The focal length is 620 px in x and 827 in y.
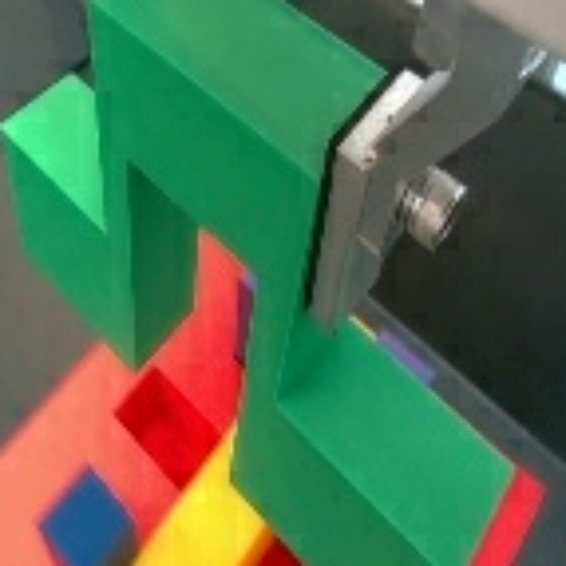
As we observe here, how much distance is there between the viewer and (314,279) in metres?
0.130

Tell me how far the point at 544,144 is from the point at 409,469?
24.1 centimetres

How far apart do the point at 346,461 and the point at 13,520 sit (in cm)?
22.7

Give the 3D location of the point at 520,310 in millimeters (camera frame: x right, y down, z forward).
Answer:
(141, 13, 393)

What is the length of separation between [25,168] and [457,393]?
0.327 metres

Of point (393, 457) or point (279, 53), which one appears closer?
point (279, 53)

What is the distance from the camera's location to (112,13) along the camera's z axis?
0.128 metres

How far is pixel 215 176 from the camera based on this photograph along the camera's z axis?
12.8 centimetres

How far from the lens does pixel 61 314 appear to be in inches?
16.78

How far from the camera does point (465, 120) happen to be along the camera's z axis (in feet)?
0.328

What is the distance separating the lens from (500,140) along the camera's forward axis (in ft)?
1.189

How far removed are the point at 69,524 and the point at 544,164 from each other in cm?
27.8

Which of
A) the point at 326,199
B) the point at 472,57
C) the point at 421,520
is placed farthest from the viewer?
the point at 421,520

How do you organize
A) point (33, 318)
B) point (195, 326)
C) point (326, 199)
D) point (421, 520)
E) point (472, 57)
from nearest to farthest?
point (472, 57)
point (326, 199)
point (421, 520)
point (195, 326)
point (33, 318)

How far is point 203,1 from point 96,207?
64 millimetres

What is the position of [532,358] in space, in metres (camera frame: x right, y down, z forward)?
(0.151, 0.035, 0.402)

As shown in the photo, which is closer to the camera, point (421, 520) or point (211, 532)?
point (421, 520)

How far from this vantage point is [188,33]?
127mm

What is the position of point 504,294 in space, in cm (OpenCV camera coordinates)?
(13.3, 0.6, 39.6)

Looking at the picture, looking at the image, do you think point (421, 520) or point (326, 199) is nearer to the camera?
point (326, 199)

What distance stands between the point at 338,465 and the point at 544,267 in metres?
0.265

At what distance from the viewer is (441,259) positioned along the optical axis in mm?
415

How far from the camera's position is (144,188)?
16.1 cm
